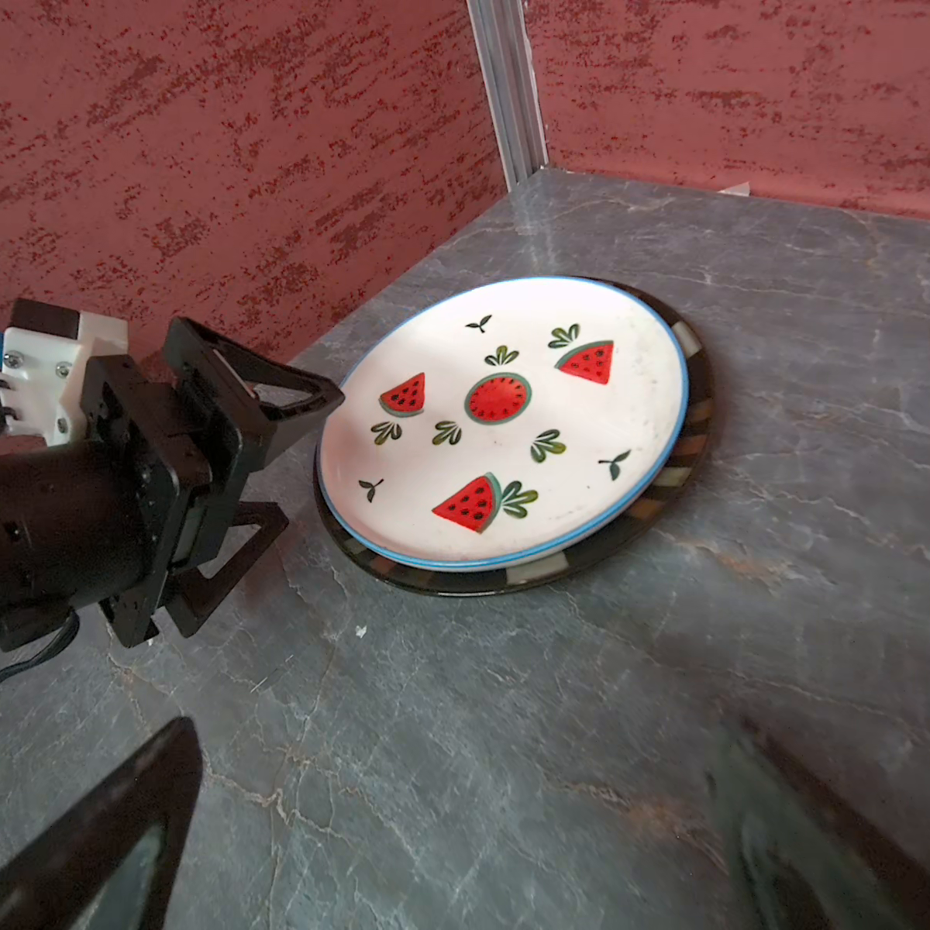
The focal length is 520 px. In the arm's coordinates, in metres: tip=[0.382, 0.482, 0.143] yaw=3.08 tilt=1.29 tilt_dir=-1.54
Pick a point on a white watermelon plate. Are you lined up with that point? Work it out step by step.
White watermelon plate: pixel (501, 419)
Spot straight below the gripper: (560, 879)
Error right in the image ≈ 0.003 m
Error up in the image ≈ 0.188 m
Image right, in the arm's axes = (cos(yaw), sin(yaw)) = (cos(3.08), sin(3.08)) = (-0.998, 0.062)
Image up, in the arm's axes = (-sin(yaw), cos(yaw)) = (-0.062, -0.998)
Move = error right × image right + error up × image up = 0.003 × (-0.998, 0.062) + 0.188 × (-0.062, -0.998) = (-0.015, -0.187) m
New position = tip + move = (0.382, 0.482) + (-0.015, -0.187) = (0.367, 0.295) m
Distance to move = √((-0.015)² + (-0.187)²) = 0.188 m
Lined up (within 0.02 m)? 0.188 ≥ 0.02, so no
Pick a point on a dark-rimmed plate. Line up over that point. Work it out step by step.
Dark-rimmed plate: pixel (691, 435)
Spot straight below the gripper: (560, 879)
Error right in the image ≈ 0.090 m
Error up in the image ≈ 0.144 m
Image right, in the arm's axes = (cos(yaw), sin(yaw)) = (cos(3.08), sin(3.08)) = (-0.998, 0.062)
Image up, in the arm's axes = (-sin(yaw), cos(yaw)) = (-0.062, -0.998)
Move = error right × image right + error up × image up = 0.090 × (-0.998, 0.062) + 0.144 × (-0.062, -0.998) = (-0.099, -0.138) m
New position = tip + move = (0.382, 0.482) + (-0.099, -0.138) = (0.283, 0.344) m
Distance to move = √((-0.099)² + (-0.138)²) = 0.170 m
Lined up to begin with (within 0.02 m)? 0.170 ≥ 0.02, so no
